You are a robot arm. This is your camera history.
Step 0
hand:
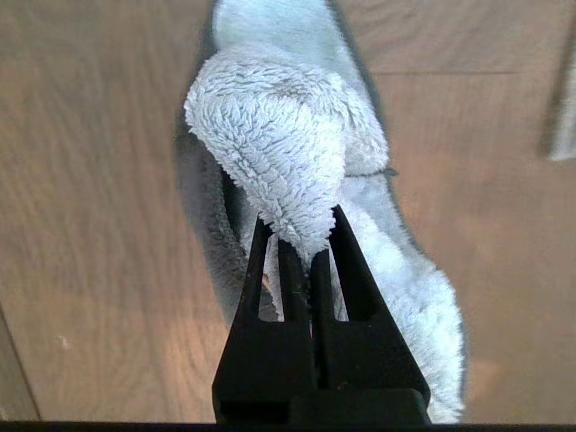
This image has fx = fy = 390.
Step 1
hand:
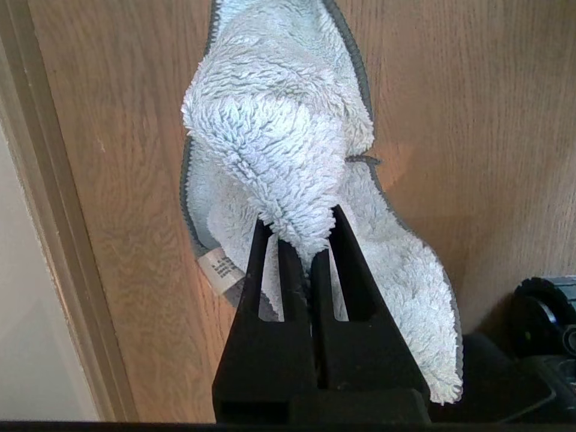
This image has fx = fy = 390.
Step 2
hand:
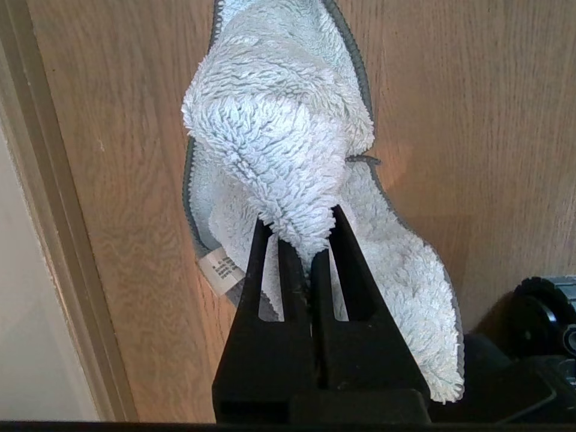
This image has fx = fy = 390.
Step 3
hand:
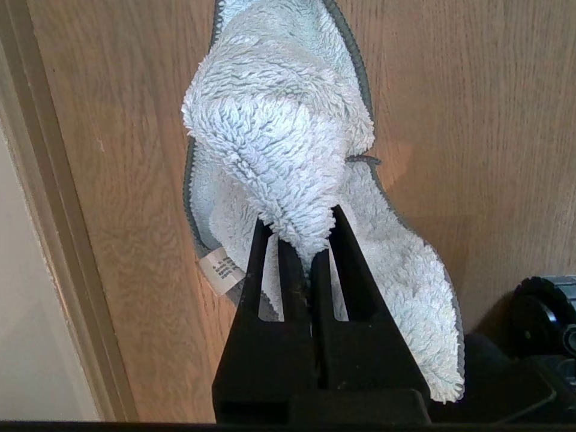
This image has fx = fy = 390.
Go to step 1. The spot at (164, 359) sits 24.2 in from the camera.
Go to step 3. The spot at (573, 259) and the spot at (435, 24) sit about 14.2 in from each other.
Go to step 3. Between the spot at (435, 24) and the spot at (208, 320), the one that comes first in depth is the spot at (435, 24).
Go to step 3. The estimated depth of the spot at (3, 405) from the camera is 14.9 in.
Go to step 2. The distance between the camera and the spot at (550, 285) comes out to 18.8 in.
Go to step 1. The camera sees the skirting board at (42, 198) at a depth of 16.9 in.
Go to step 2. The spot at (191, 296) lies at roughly 22.2 in from the camera.
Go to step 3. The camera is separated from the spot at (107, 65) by 16.9 in.
